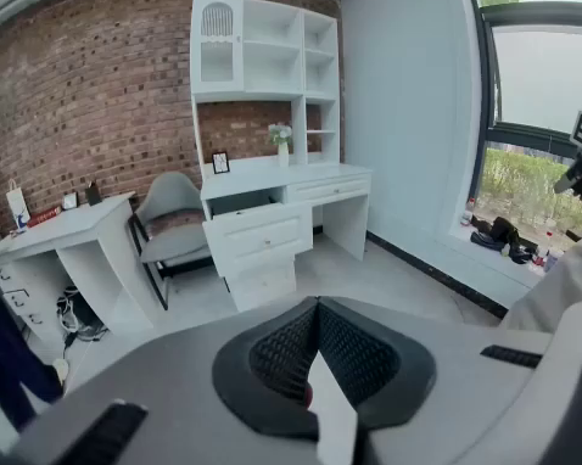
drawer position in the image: (264, 234)
